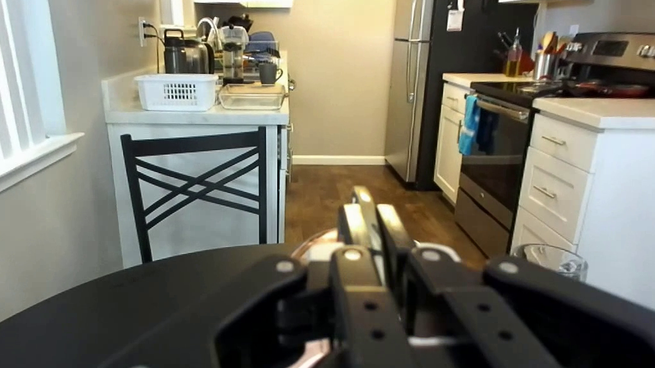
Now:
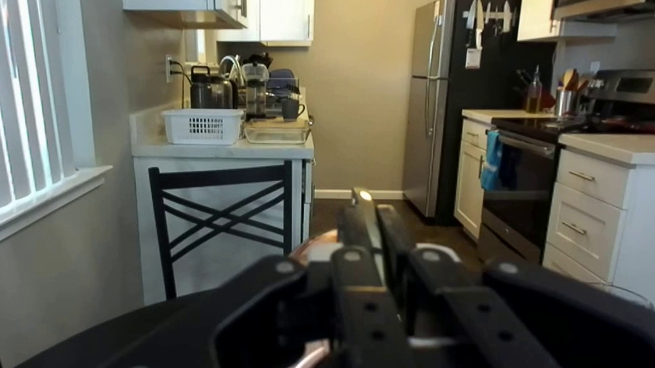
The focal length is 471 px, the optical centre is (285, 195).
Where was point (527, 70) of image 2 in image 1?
[507, 33]
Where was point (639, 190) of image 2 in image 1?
[606, 154]
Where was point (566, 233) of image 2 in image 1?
[537, 196]
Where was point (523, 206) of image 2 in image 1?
[498, 171]
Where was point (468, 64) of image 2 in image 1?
[450, 26]
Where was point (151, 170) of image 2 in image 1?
[123, 138]
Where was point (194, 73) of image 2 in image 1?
[167, 36]
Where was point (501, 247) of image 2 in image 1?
[477, 211]
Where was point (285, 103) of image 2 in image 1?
[263, 68]
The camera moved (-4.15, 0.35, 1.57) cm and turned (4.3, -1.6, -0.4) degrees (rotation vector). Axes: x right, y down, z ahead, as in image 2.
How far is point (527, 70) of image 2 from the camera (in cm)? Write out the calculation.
In image 1: (507, 33)
Lens distortion: small
Corrected for the turn = (507, 33) rotated by (-4.3, 1.6, 0.4) degrees = (519, 71)
Parallax in x = 519 − 527 = -8 px, too small to triangulate
Depth by eye ≈ 333.3 cm
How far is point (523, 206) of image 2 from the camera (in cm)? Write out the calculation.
In image 1: (498, 171)
Lens distortion: small
Corrected for the turn = (498, 171) rotated by (-4.3, 1.6, 0.4) degrees = (514, 208)
Parallax in x = 514 − 523 = -9 px, too small to triangulate
Depth by eye ≈ 249.9 cm
